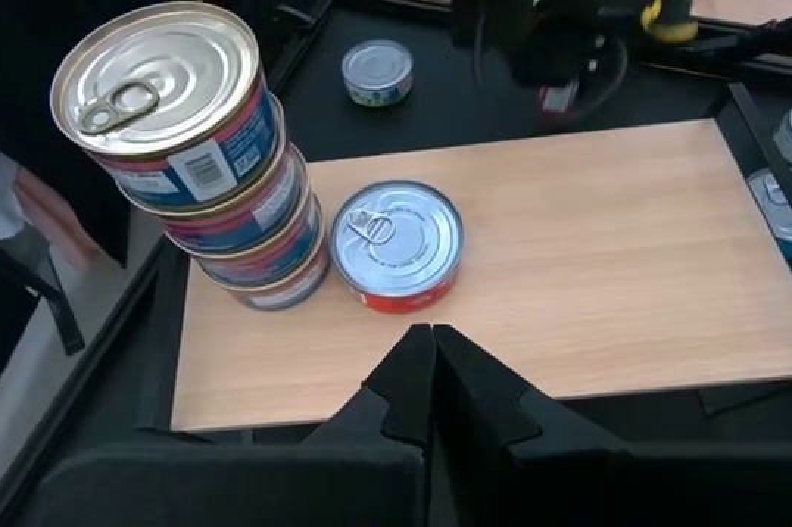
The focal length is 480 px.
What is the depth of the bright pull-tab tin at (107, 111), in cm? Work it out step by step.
Actual size ≈ 3.2 cm
Opposite edges: (80, 125), (153, 88)
Size in the image = sqrt((153 - 80)^2 + (125 - 88)^2) = 82 px
Distance = focal length * actual size / size in the image = 480 * 3.2 / 82 = 18.7 cm
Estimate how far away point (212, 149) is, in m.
0.189
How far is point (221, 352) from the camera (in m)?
0.312
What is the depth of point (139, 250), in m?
1.467
